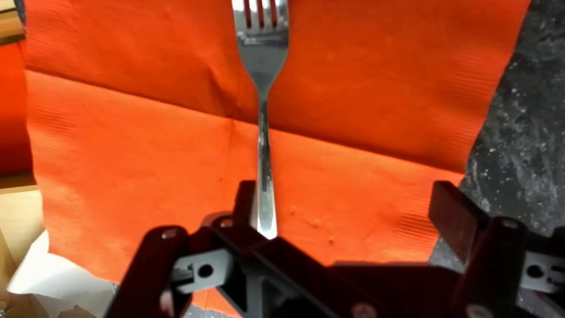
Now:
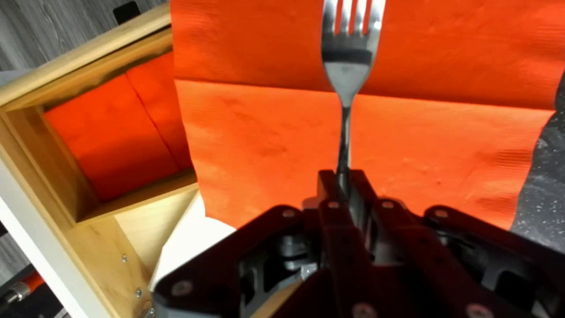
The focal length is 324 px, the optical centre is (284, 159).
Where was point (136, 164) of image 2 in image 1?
[16, 145]
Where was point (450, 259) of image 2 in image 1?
on the gripper
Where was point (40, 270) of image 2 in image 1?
out of view
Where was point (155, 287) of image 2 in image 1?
on the gripper
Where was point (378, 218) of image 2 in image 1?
on the gripper
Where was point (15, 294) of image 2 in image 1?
out of view
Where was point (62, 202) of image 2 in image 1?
out of view
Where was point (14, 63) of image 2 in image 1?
out of view
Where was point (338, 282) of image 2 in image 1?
on the gripper
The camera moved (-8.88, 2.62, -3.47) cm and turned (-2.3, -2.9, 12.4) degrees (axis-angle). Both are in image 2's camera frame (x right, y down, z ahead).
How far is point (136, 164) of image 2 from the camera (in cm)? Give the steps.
Match in image 1: (16, 145)
Lens distortion: small
Corrected for the turn = (16, 145) rotated by (2.3, 2.9, -12.4) degrees = (44, 187)
Shift in x = 44 - 136 = -92 px
Pixels from centre = 44 - 284 = -240 px
Depth = (focal length * move right - pixels from centre * move ahead) / shift = (324 * (-8.88) - (-240) * (-3.47)) / (-92) = (-2877.12 - 832.8) / (-92) = -3709.92 / (-92) = 40.3 cm
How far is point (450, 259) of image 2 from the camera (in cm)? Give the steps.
Match in image 1: it moves with the camera, so can't triangulate
Estimated depth: about 9.1 cm
